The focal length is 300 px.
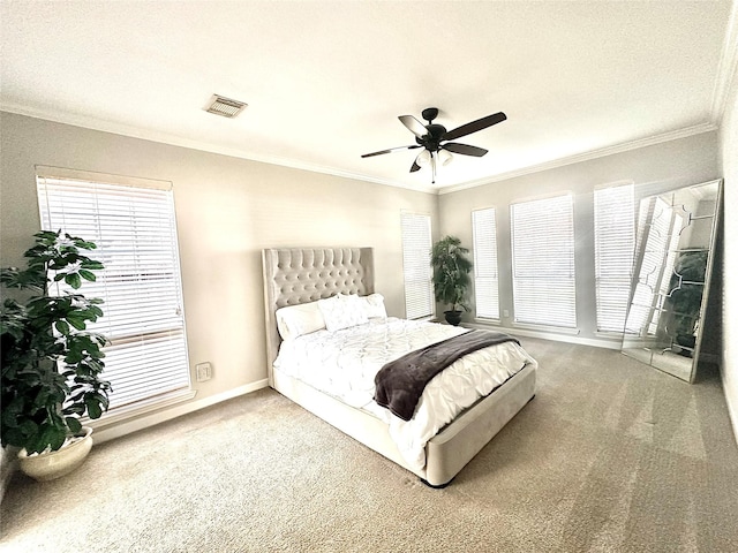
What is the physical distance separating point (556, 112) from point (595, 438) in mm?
2851

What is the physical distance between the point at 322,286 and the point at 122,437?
8.09 feet

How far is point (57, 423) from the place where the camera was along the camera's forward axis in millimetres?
2014

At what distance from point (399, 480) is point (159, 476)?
67.9 inches

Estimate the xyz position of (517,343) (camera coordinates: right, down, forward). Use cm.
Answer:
(147, 67, 299)

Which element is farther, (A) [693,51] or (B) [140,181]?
(B) [140,181]

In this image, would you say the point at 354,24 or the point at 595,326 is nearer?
the point at 354,24

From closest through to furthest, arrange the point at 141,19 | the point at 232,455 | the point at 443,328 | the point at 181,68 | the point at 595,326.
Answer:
the point at 141,19 → the point at 181,68 → the point at 232,455 → the point at 443,328 → the point at 595,326

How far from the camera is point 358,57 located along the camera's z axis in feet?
6.32

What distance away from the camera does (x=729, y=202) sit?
2627 millimetres

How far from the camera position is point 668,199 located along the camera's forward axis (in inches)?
141

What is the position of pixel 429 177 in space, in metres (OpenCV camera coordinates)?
(1.03, -1.67, 5.12)

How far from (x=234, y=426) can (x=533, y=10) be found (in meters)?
3.74

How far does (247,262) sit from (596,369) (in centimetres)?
435

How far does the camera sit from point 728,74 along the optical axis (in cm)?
227

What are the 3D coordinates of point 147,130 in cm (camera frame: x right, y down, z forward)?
(-207, -136, 282)

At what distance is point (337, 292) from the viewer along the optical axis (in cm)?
426

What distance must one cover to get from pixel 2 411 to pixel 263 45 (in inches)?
108

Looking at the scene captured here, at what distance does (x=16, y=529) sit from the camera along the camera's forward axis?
1.79 meters

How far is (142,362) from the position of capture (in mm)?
2828

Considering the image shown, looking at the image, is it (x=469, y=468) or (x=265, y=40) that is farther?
(x=469, y=468)

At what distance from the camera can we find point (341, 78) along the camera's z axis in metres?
2.15

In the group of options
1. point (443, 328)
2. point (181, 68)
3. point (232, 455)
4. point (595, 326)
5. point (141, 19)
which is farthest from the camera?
point (595, 326)
